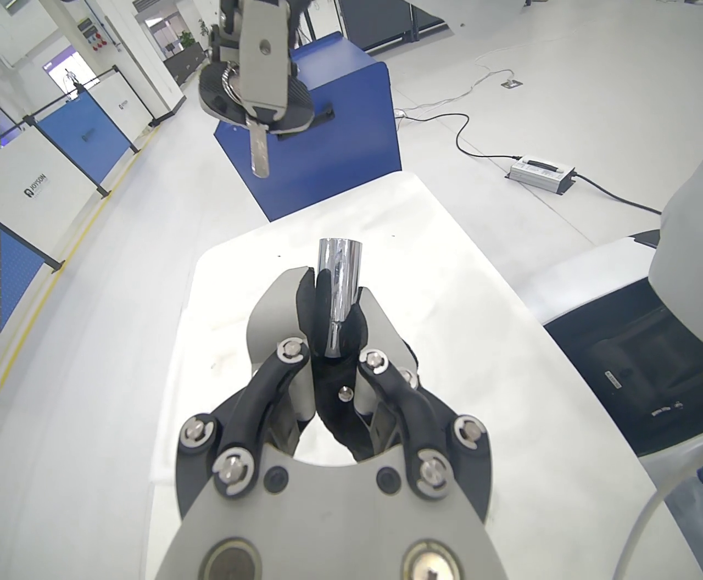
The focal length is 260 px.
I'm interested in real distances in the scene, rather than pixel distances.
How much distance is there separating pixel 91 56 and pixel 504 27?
6044 mm

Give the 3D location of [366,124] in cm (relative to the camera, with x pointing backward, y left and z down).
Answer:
(-60.7, -7.0, -40.0)

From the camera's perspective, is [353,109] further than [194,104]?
No

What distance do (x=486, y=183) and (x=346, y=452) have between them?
1.57 metres

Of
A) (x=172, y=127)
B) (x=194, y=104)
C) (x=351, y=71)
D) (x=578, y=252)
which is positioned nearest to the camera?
(x=351, y=71)

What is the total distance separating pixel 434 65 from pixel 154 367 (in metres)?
3.52

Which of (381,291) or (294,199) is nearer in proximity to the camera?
(381,291)

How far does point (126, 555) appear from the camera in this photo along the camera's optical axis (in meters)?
0.85

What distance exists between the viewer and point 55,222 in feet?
8.81

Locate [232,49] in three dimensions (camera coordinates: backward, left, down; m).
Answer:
(-0.132, 0.055, -0.131)

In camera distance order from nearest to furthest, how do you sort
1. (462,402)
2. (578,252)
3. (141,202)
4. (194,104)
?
(462,402)
(578,252)
(141,202)
(194,104)

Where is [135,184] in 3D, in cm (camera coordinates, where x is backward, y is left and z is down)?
(-326.5, 259.5, -143.1)

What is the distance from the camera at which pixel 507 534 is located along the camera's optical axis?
235 mm

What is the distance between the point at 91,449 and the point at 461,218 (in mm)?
2144

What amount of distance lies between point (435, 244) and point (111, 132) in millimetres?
5550

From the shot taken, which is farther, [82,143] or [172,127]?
[172,127]

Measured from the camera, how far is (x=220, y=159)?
2.74m

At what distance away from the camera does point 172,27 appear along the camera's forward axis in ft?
16.11

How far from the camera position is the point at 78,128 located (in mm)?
3226

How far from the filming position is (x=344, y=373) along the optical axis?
0.349ft

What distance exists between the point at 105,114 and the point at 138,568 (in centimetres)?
558.4

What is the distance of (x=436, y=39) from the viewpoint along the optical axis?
2954 mm

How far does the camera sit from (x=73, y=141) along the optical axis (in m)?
3.12
